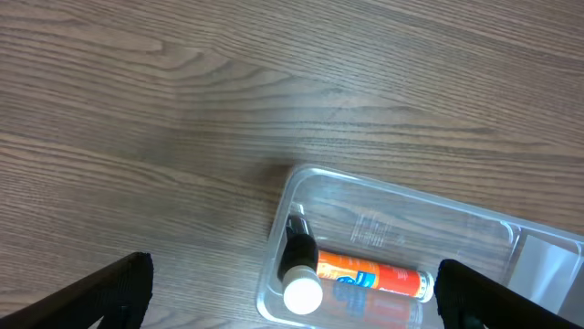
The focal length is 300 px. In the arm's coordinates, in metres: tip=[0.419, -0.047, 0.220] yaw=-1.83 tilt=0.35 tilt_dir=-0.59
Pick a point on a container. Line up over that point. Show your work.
Container: at (384, 223)
Going straight down, the gripper lands at: (268, 169)
Gap right in the picture ≈ 0.134 m
Gap up in the picture ≈ -0.065 m
Picture right, in the arm's axes = (cos(yaw), sin(yaw)) = (cos(-1.83), sin(-1.83)) = (-0.256, -0.967)
Picture up, in the arm's axes = (-sin(yaw), cos(yaw)) = (0.967, -0.256)
Move = gap right * picture right + gap up * picture up = 0.134 * (-0.256, -0.967) + (-0.065) * (0.967, -0.256) = (-0.097, -0.113) m
Goal = tip + move = (0.419, -0.047) + (-0.097, -0.113) = (0.322, -0.160) m
Length of the move = sqrt((-0.097)^2 + (-0.113)^2) = 0.149 m
Lined up before the move (within 0.02 m)? 0.149 >= 0.02, so no
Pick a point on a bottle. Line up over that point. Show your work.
Bottle: at (297, 270)
Going straight down, the gripper lands at: (268, 169)
Gap right in the picture ≈ 0.017 m
Gap up in the picture ≈ -0.061 m
Picture right, in the arm's axes = (cos(yaw), sin(yaw)) = (cos(-1.83), sin(-1.83)) = (-0.256, -0.967)
Picture up, in the arm's axes = (-sin(yaw), cos(yaw)) = (0.967, -0.256)
Move = gap right * picture right + gap up * picture up = 0.017 * (-0.256, -0.967) + (-0.061) * (0.967, -0.256) = (-0.063, -0.001) m
Goal = tip + move = (0.419, -0.047) + (-0.063, -0.001) = (0.356, -0.048) m
Length of the move = sqrt((-0.063)^2 + (-0.001)^2) = 0.063 m
Lined up before the move (within 0.02 m)? 0.063 >= 0.02, so no
